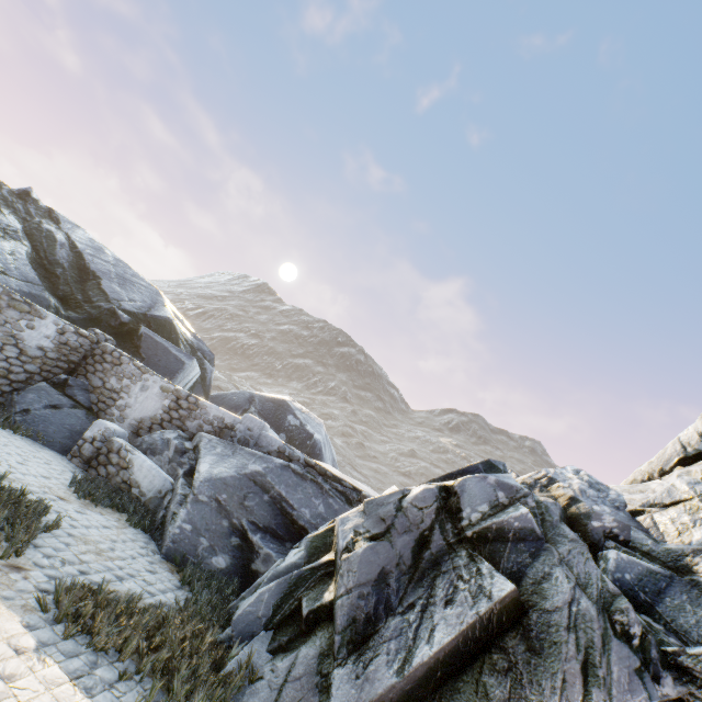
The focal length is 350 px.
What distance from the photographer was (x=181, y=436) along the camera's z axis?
9805 millimetres

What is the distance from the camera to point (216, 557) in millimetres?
7145

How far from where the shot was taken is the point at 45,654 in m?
3.54

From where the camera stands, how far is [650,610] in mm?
4062

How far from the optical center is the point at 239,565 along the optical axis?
7230 mm

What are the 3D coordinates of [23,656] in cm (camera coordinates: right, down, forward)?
(-317, 295, 339)

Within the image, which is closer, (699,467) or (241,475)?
(699,467)

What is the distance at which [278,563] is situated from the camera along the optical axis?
21.5 ft

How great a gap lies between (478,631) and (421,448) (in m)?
73.9

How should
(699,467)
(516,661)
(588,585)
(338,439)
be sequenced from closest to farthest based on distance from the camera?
(516,661) < (588,585) < (699,467) < (338,439)

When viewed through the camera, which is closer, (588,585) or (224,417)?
(588,585)

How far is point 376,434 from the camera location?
72.2m

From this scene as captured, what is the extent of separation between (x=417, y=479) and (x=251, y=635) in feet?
174

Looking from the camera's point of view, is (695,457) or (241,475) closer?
(695,457)

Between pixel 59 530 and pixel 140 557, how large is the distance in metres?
1.40

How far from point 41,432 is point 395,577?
9864mm

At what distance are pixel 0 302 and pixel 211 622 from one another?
939 centimetres

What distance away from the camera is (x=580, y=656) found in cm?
346

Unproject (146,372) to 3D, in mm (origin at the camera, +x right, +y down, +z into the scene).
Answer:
(-6397, 669, 10977)

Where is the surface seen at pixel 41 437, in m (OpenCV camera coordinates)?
(-8.12, 2.26, 9.20)

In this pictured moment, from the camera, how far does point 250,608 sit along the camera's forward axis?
17.1 ft

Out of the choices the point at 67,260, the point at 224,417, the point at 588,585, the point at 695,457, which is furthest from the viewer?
the point at 67,260

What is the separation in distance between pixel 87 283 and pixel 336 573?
52.0ft
